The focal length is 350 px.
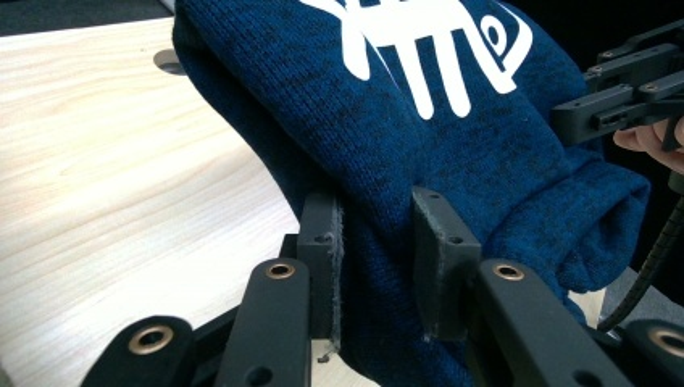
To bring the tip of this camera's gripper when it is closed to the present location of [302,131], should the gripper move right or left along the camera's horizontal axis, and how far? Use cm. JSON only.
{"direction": "left", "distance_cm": 2.0}

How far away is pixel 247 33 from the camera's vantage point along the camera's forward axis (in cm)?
8.4

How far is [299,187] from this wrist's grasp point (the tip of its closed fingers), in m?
0.025

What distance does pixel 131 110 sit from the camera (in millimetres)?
329

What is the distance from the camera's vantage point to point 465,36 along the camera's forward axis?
152 millimetres

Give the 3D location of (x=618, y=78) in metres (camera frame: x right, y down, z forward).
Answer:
(0.171, -0.072, 0.215)

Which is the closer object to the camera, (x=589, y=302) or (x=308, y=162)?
(x=308, y=162)

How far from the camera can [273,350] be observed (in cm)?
5.1

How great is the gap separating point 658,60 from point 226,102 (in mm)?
255

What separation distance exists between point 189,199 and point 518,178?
0.808 ft

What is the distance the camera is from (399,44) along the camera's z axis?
125mm

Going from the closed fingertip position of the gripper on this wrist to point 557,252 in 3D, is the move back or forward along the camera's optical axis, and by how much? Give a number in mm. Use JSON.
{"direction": "forward", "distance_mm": 37}

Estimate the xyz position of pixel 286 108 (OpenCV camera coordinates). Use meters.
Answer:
(-0.014, -0.021, 0.087)

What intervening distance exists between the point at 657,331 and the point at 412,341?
53 mm

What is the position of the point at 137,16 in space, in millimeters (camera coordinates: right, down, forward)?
(-911, -789, 1548)

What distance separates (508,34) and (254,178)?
23.4cm

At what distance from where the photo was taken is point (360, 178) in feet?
0.303

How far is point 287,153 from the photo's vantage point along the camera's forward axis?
10.7 centimetres

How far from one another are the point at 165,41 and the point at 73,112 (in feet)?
0.496

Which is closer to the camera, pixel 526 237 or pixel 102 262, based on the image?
pixel 526 237

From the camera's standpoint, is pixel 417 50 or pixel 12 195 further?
pixel 12 195

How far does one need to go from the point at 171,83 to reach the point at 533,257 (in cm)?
37.3

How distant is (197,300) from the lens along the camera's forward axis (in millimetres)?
245

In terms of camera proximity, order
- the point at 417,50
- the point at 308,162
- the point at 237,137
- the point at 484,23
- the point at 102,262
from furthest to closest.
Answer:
the point at 237,137 → the point at 102,262 → the point at 484,23 → the point at 417,50 → the point at 308,162

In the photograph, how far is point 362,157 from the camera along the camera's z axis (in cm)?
9.2

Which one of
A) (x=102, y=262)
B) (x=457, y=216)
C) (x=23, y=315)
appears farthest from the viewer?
(x=102, y=262)

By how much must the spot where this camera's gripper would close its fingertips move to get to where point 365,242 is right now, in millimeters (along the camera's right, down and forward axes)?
(-3, 6, -16)
